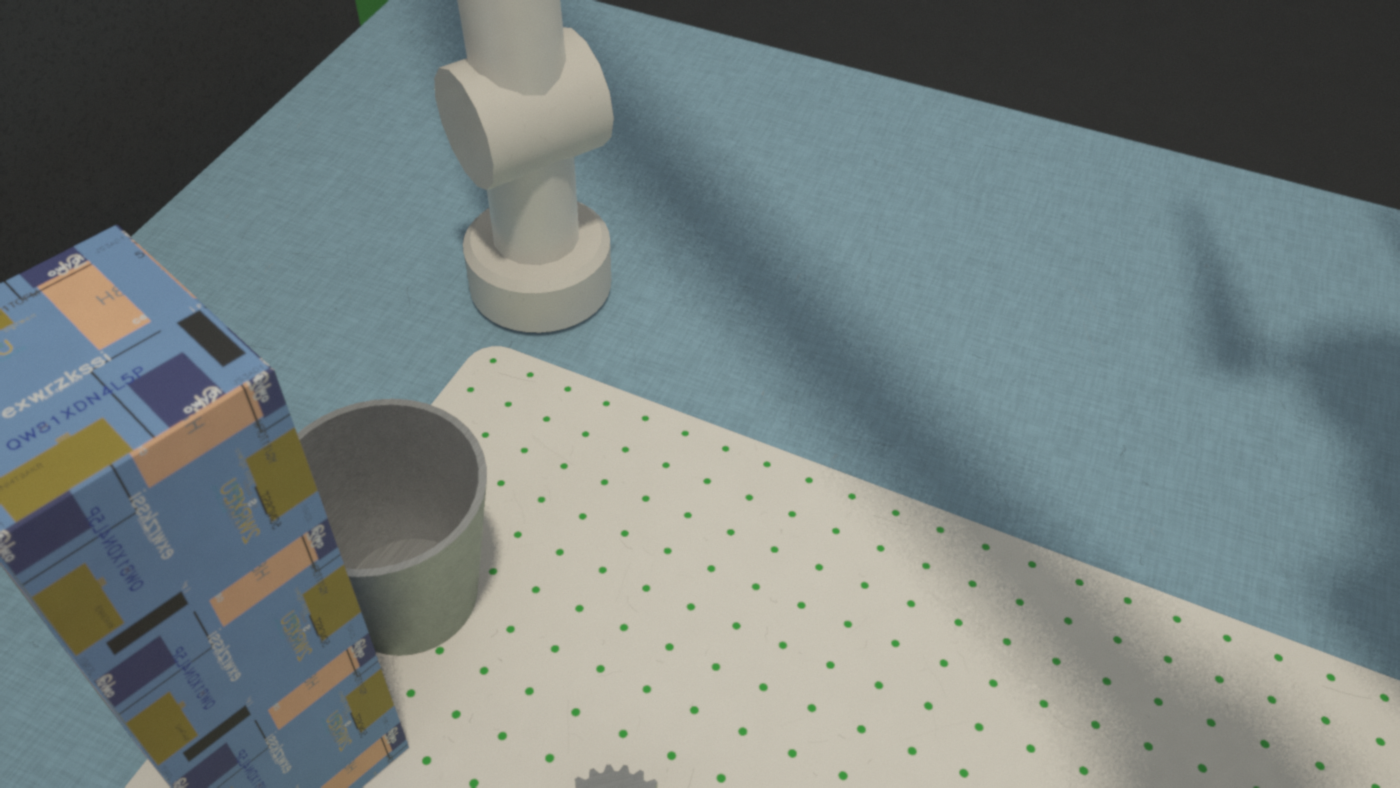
Compare the surface at x=1214, y=34 with the surface at x=352, y=478: which one is closer to the camera? Answer in JSON. -> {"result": "surface at x=352, y=478"}
Compare the cup at x=400, y=512 with the surface at x=479, y=202: which one is closer to the camera? Answer in JSON. -> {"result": "cup at x=400, y=512"}
Compare the surface at x=854, y=491 with the surface at x=245, y=662: which one is closer to the camera? Answer in JSON. -> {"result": "surface at x=245, y=662"}
Compare the surface at x=1210, y=206 with the surface at x=515, y=139: which one is closer to the camera? Answer in JSON. -> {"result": "surface at x=515, y=139"}
What's the straight distance from the surface at x=1214, y=34 over to the cup at x=400, y=512, in millimetres? A rough figure will do. Answer in JSON. -> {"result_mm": 2448}
Measure the straight-line distance from the surface at x=479, y=202 to the surface at x=854, y=491. Give it in millimetres. A rough figure will do. Answer in JSON. -> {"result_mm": 271}
